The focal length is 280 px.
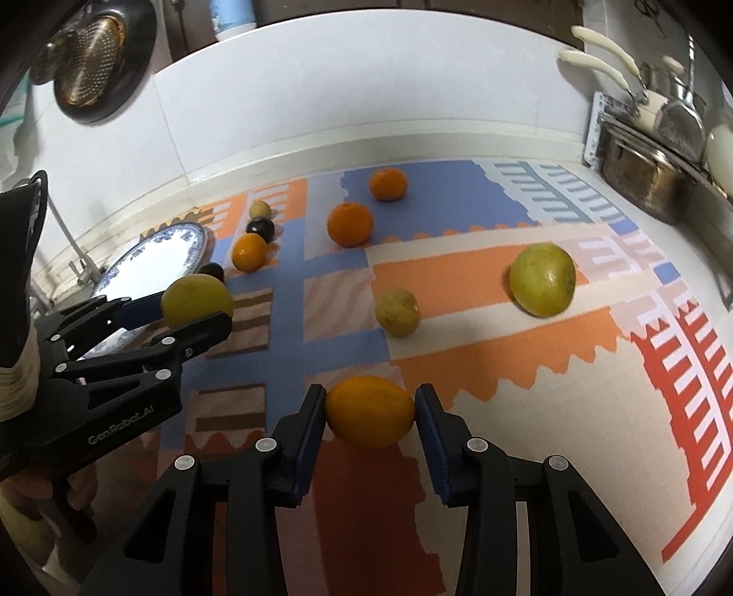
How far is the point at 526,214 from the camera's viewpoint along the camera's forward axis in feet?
0.849

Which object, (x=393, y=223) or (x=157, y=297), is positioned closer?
(x=157, y=297)

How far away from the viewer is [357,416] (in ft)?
0.347

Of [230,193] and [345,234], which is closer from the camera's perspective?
[345,234]

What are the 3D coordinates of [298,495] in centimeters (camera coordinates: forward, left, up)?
(6.6, 2.0, -5.1)

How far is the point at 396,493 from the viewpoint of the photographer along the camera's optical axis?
117 millimetres

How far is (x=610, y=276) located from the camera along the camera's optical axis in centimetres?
19.2

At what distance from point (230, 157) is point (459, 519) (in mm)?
476

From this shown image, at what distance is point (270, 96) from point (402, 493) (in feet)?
1.452

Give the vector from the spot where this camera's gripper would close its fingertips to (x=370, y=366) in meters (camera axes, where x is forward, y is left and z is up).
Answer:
(0.036, 0.001, 0.007)

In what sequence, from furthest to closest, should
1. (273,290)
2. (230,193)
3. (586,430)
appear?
(230,193) → (273,290) → (586,430)

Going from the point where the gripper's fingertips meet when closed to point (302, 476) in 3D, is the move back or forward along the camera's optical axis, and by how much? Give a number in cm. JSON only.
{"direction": "back", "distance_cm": 5.6}

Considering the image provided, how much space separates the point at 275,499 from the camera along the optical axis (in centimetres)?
6.4

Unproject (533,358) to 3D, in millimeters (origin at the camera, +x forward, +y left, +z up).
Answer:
(155, -102, -27)

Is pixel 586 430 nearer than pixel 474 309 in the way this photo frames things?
Yes

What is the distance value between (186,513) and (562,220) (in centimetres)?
36.5

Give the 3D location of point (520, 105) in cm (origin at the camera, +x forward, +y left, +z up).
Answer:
(31.9, -24.7, 34.6)

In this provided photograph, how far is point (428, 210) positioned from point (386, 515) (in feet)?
0.864

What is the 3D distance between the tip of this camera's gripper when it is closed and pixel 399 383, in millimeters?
31

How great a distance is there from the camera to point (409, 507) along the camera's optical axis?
112 millimetres

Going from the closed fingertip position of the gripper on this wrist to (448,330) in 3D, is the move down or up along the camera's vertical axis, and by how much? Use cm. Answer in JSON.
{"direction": "up", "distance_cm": 2.7}

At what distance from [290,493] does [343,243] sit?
20.3 centimetres

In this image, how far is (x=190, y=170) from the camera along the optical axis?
1.081 ft

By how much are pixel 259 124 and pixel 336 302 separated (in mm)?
310

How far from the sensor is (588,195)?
0.288 metres

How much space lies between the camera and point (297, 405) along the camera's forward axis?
15.3 cm

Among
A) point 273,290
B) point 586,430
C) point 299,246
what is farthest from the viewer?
point 299,246
